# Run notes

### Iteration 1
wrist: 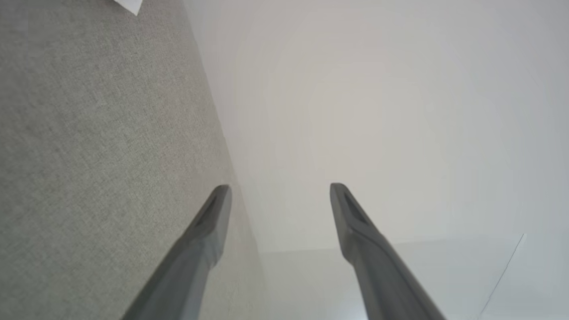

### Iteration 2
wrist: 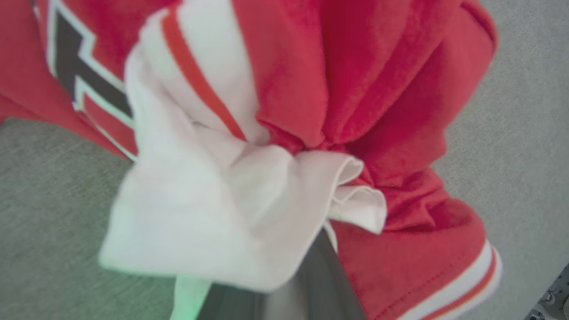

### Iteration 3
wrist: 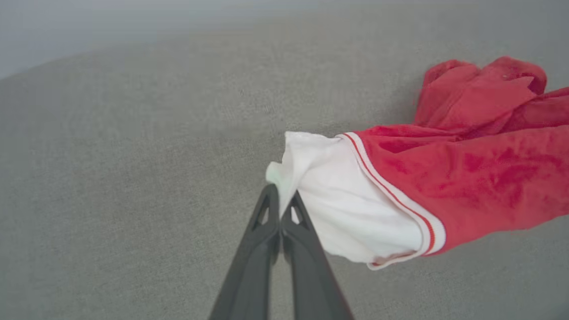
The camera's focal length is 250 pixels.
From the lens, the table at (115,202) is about 26 centimetres away.
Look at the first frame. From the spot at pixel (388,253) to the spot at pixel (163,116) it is 22 centimetres.
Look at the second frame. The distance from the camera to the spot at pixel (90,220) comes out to 9 centimetres.
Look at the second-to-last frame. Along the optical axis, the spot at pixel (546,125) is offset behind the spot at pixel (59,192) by 5 centimetres.
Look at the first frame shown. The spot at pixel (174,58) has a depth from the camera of 26 centimetres.
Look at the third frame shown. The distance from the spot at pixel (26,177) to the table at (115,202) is 11 centimetres.
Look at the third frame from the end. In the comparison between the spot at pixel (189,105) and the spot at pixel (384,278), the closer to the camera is the spot at pixel (384,278).
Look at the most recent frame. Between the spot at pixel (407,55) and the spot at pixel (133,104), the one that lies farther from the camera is the spot at pixel (407,55).
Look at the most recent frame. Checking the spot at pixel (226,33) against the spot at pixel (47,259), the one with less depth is the spot at pixel (47,259).
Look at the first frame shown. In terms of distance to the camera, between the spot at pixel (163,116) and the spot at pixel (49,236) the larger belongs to the spot at pixel (163,116).
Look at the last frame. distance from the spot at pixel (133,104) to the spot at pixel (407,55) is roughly 37 centimetres
